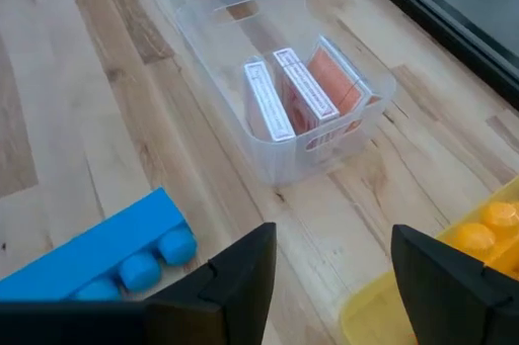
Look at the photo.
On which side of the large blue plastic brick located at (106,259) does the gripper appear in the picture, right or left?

Right

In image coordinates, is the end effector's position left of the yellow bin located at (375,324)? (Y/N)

Y

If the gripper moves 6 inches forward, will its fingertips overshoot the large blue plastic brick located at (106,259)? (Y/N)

Y

